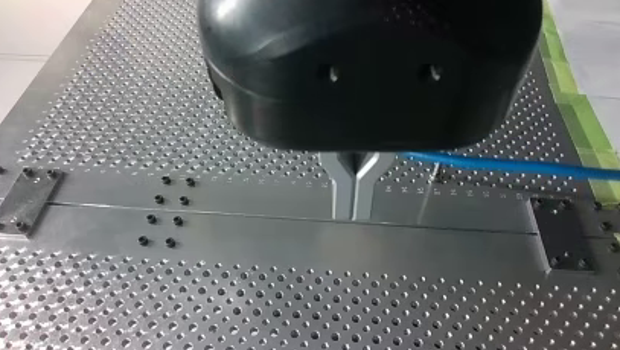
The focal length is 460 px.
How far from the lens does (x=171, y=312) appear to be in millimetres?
465

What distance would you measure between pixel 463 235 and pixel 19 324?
0.475 metres

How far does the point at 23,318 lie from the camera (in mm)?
460

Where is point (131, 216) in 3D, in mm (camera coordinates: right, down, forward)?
(-208, 49, 544)

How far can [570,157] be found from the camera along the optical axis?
612 mm

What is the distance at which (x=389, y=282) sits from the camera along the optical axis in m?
0.489

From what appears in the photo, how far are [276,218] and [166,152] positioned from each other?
0.601 feet

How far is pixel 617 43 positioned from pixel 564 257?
1.692 feet

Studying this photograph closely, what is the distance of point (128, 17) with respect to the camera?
83.5 centimetres

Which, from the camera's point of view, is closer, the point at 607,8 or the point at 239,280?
the point at 239,280

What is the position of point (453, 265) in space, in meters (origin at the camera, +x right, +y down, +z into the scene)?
(0.157, 0.099, 0.502)

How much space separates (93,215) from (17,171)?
0.134 metres

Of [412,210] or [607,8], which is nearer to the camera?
[412,210]

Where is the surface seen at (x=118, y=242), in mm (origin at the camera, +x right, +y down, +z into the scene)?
(-214, 76, 520)

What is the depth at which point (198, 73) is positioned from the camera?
2.392 ft

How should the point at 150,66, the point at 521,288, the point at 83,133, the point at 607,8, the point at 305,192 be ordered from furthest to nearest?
the point at 607,8 → the point at 150,66 → the point at 83,133 → the point at 305,192 → the point at 521,288

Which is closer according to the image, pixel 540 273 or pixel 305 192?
pixel 540 273

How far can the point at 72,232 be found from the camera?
530mm

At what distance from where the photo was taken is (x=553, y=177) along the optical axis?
0.591 metres

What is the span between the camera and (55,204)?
0.556 meters

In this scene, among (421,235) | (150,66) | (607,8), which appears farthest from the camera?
(607,8)

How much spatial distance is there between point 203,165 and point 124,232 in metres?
0.128

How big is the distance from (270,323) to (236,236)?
0.370ft
